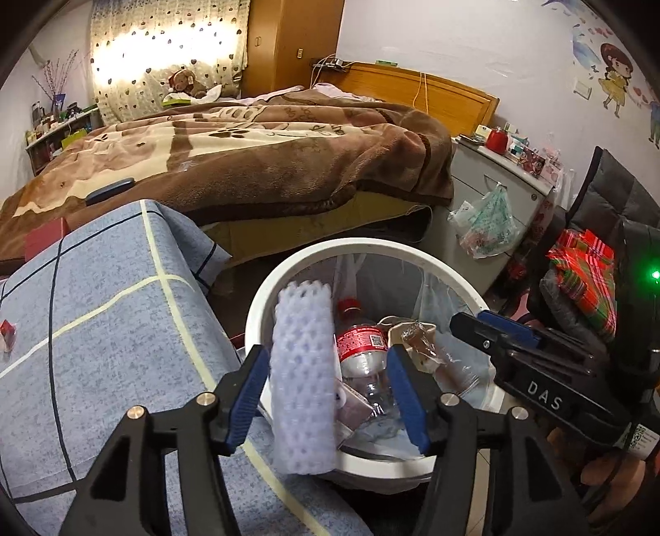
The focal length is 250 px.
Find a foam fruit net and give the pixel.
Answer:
[303, 379]

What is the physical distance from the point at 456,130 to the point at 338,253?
117.2 centimetres

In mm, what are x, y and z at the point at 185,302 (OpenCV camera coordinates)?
(-125, 16, 200)

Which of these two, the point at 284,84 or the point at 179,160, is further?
the point at 284,84

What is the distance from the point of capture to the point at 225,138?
0.636m

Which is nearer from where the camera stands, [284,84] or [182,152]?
[182,152]

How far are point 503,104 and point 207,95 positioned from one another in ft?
7.063

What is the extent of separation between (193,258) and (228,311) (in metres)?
0.365

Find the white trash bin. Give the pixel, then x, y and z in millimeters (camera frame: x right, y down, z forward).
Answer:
[264,297], at (-51, 11, 205)

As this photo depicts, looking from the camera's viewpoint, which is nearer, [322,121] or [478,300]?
[478,300]

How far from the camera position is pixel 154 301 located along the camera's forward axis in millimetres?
187

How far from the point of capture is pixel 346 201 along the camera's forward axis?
623 mm

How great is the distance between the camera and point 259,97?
138.7cm

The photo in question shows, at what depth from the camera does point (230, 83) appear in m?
1.664

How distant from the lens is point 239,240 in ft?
1.806

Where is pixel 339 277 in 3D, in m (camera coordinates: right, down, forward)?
(0.015, -0.008, 0.289)

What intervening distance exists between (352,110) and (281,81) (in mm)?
1069

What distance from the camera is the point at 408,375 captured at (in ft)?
0.295

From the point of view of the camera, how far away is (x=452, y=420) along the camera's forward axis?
0.207 ft
